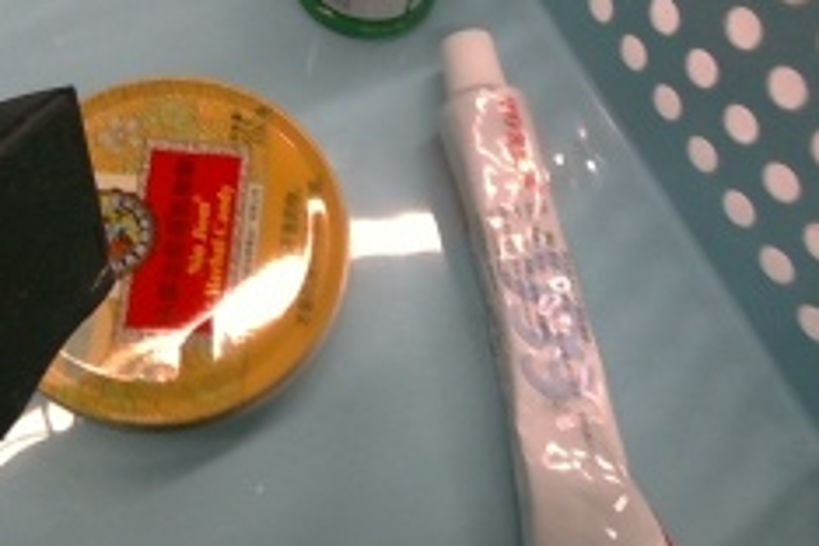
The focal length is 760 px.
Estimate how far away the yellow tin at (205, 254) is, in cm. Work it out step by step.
Real size ~ 6.7 cm
Edge pixels: (180, 426), (231, 90)
Size in the image = sqrt((231 - 180)**2 + (426 - 90)**2) = 340 px
Depth = focal length * real size / size in the image = 760 * 6.7 / 340 = 15.0 cm
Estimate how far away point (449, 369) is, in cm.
17.0
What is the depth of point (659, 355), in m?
0.178
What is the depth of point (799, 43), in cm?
14.3
